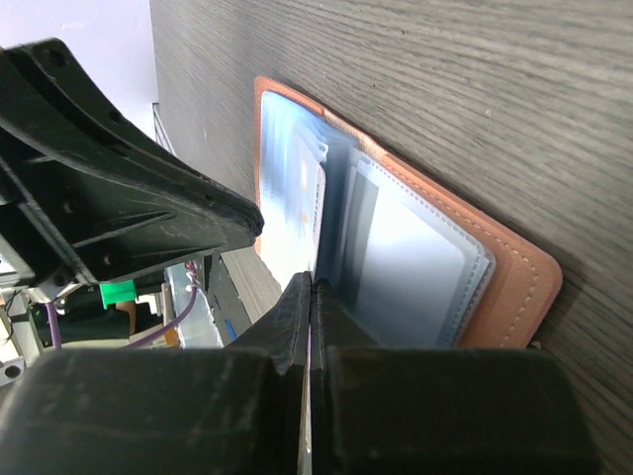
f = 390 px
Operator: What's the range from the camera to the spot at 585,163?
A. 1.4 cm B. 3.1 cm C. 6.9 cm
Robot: C
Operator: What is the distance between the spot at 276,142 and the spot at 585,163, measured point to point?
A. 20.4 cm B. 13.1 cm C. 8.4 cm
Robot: B
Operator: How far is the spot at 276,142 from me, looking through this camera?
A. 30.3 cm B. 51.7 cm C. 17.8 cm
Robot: C
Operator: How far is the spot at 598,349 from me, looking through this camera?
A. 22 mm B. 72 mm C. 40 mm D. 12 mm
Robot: B
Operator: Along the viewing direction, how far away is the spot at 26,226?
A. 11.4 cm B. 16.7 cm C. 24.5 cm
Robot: B
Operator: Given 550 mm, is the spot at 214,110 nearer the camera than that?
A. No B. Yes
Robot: B
